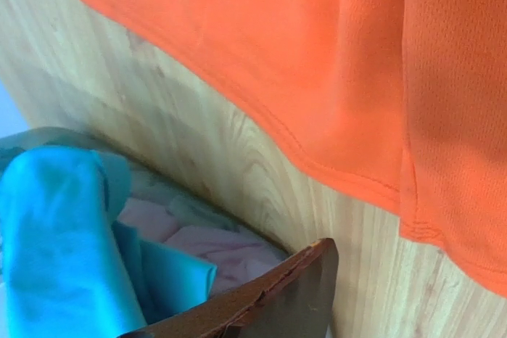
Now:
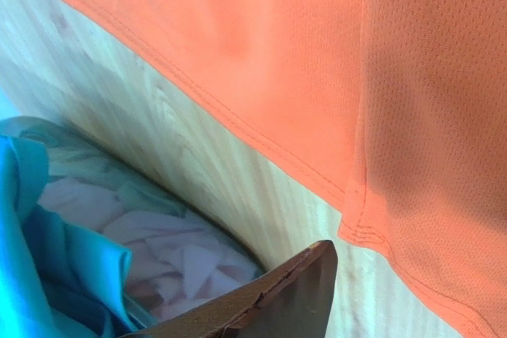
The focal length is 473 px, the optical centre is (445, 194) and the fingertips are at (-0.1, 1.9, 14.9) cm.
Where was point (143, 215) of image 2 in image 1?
[198, 229]
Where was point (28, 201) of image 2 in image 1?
[112, 216]
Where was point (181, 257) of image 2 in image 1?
[245, 271]
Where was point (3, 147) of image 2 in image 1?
[89, 162]
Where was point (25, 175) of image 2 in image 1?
[113, 190]
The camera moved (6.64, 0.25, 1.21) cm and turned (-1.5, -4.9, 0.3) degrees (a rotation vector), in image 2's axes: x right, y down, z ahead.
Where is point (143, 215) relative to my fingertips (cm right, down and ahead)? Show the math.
Match in image 1: (198, 229)
Lens distortion: small
Corrected for the turn = (198, 229) rotated by (1.5, 4.9, -0.3) degrees = (248, 217)
Shift in x = 248 - 143 = 105 px
Pixels from centre = 248 - 445 = -197 px
Depth = (focal length × move right - pixels from centre × move ahead) / shift = (473 × 6.64 - (-197) × 1.21) / 105 = (3140.72 - (-238.37)) / 105 = 3379.09 / 105 = 32.2 cm
Right of the camera ≈ -20.8 cm
Down from the camera ≈ 1.4 cm
From the fingertips = (right, down, depth) - fingertips = (-20.8, 1.4, 32.2) - (-0.1, 1.9, 14.9) = (-20.7, -0.5, 17.3) cm
Between the fingers? no
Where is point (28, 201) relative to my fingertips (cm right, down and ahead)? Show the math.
Match in image 1: (112, 216)
Lens distortion: small
Corrected for the turn = (112, 216) rotated by (1.5, 4.9, -0.3) degrees = (170, 204)
Shift in x = 170 - 28 = 142 px
Pixels from centre = 170 - 445 = -275 px
Depth = (focal length × move right - pixels from centre × move ahead) / shift = (473 × 6.64 - (-275) × 1.21) / 142 = (3140.72 - (-332.75)) / 142 = 3473.47 / 142 = 24.5 cm
Right of the camera ≈ -21.9 cm
Down from the camera ≈ 0.3 cm
From the fingertips = (right, down, depth) - fingertips = (-21.9, 0.3, 24.5) - (-0.1, 1.9, 14.9) = (-21.8, -1.6, 9.6) cm
Between the fingers? no
